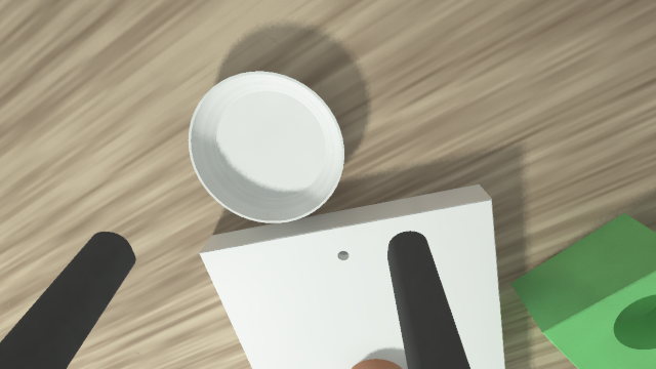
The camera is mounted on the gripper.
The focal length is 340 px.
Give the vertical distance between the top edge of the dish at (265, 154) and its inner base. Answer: approx. 1 centimetre
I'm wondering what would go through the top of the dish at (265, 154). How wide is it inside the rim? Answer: approx. 7 centimetres
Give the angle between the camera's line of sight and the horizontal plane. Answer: approx. 67 degrees
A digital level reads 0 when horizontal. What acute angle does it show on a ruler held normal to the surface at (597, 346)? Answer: approx. 90 degrees
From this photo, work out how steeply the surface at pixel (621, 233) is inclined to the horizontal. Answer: approx. 90 degrees
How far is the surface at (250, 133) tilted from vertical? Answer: approx. 90 degrees
